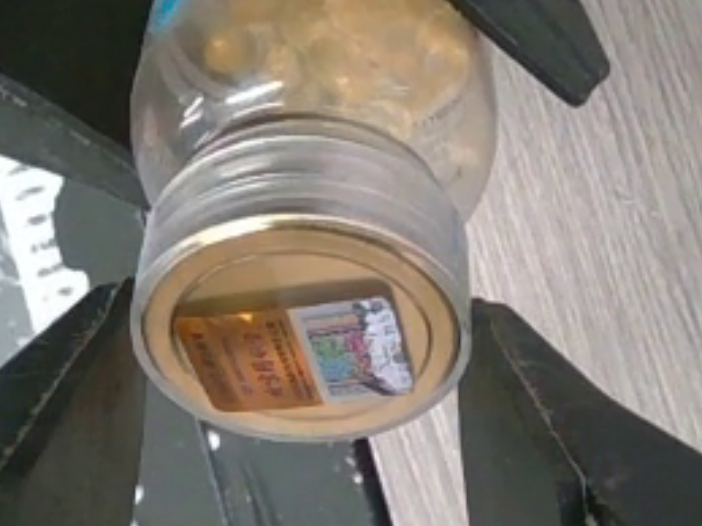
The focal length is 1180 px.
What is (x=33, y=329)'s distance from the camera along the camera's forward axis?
0.495 m

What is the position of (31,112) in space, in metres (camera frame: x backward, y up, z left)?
(-0.162, 0.021, 0.045)

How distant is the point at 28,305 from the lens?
0.495 metres

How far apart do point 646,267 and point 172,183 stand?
0.947ft

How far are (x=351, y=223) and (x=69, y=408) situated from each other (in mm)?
36

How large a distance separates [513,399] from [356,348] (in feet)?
0.113

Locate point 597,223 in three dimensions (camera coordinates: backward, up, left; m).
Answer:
(-0.407, 0.014, -0.085)

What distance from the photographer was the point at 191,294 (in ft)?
0.431

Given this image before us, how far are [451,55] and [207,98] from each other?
32 mm

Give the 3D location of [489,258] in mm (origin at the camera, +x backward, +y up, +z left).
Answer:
(-422, 2, -49)

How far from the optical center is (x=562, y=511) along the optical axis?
0.082m

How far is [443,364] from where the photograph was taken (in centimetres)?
13.8

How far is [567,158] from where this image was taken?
408mm

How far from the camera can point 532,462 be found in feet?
0.305

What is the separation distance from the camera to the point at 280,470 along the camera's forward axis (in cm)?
46.0

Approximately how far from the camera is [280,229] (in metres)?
0.125
